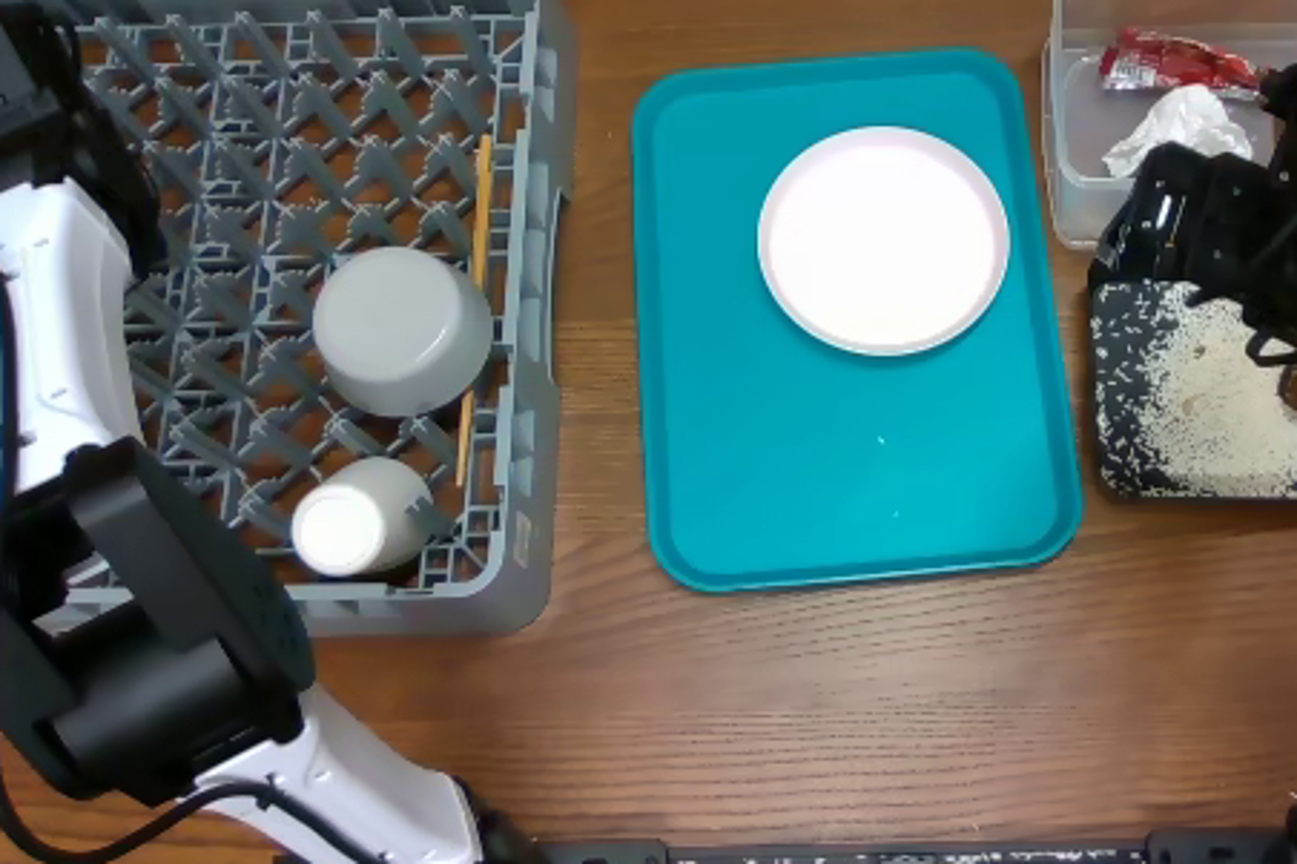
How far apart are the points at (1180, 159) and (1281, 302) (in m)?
0.085
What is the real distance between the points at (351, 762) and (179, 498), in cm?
17.5
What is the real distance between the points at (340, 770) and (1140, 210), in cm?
44.3
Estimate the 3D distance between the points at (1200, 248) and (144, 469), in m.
0.448
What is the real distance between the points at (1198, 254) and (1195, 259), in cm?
0.3
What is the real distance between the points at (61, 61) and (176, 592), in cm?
34.6
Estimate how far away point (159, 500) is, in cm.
45.4
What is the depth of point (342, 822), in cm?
58.2
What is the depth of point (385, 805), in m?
0.605
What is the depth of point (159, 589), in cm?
46.3
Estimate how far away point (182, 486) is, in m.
0.482
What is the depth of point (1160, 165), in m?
0.629
